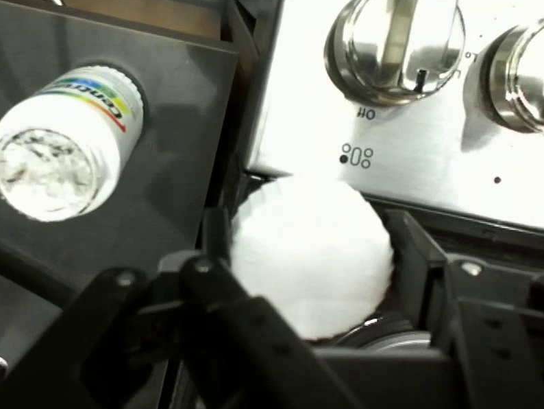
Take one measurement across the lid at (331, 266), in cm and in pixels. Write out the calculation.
Real size: about 5.4 cm
Edges: (247, 196), (378, 305)
Apparent size = sqrt((378 - 247)^2 + (305 - 196)^2) = 170 px
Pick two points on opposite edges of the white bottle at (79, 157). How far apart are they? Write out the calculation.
Real size: about 5.2 cm
Edges: (37, 91), (106, 199)
Apparent size = sqrt((106 - 37)^2 + (199 - 91)^2) = 128 px
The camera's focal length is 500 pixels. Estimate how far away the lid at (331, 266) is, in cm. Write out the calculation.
Distance = focal length * real size / apparent size = 500 * 5.4 / 170 = 15.9 cm
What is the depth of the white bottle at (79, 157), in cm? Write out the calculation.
Distance = focal length * real size / apparent size = 500 * 5.2 / 128 = 20.3 cm
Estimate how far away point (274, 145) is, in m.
0.218
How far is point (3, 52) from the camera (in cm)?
28.0
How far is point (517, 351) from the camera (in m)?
0.088
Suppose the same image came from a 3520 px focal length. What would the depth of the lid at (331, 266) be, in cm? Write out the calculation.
Distance = focal length * real size / apparent size = 3520 * 5.4 / 170 = 111.8 cm
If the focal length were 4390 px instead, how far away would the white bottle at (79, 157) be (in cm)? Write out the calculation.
Distance = focal length * real size / apparent size = 4390 * 5.2 / 128 = 178.3 cm
